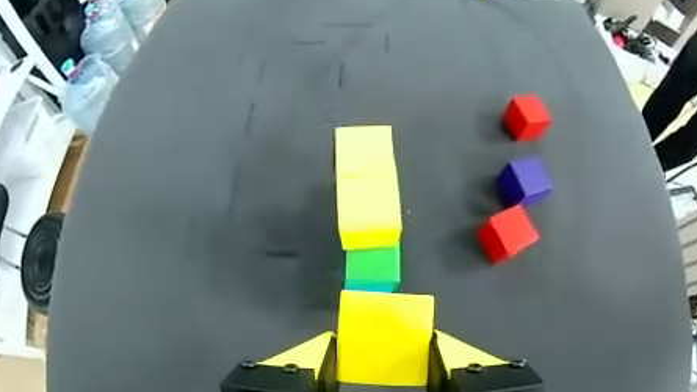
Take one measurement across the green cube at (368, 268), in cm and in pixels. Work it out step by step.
Actual size ≈ 2.9 cm
Opposite edges: (346, 268), (400, 268)
Apparent size = 400 - 346 = 54 px
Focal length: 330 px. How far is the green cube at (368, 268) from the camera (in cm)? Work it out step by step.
Depth = focal length * actual size / apparent size = 330 * 2.9 / 54 = 17.7 cm
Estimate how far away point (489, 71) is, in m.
0.32
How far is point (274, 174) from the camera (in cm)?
26.3
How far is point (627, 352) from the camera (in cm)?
21.8
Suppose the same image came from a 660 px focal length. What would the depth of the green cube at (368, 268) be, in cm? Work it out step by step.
Depth = focal length * actual size / apparent size = 660 * 2.9 / 54 = 35.4 cm
